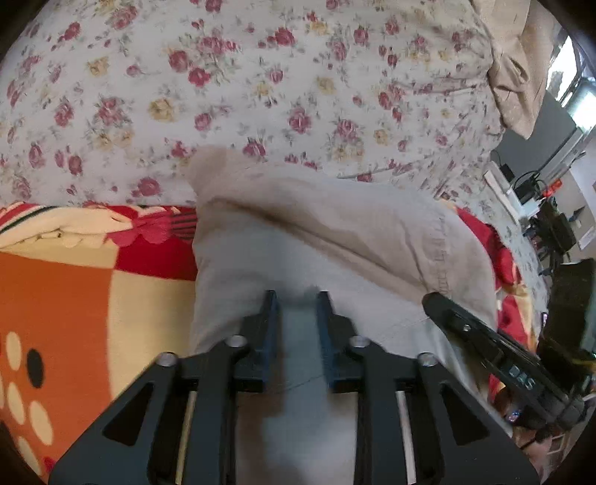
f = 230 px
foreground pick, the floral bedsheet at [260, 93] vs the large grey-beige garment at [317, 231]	The large grey-beige garment.
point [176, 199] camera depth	216 millimetres.
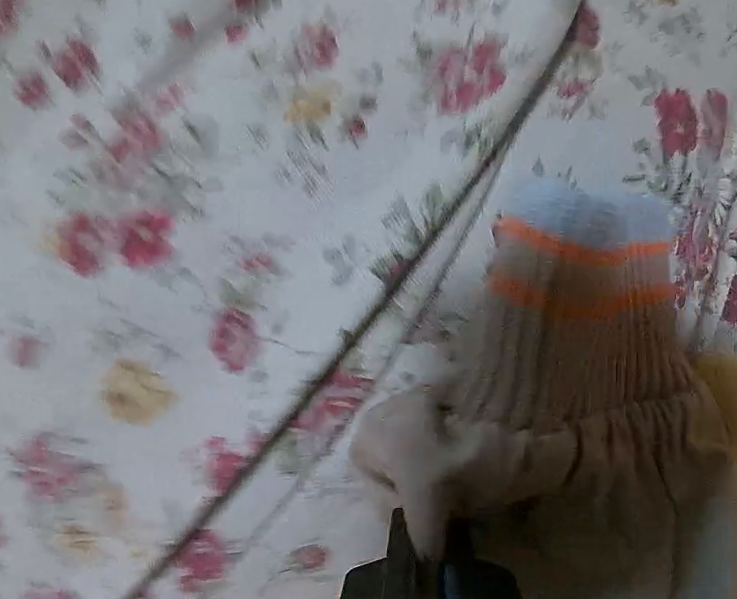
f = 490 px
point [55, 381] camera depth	153 millimetres.
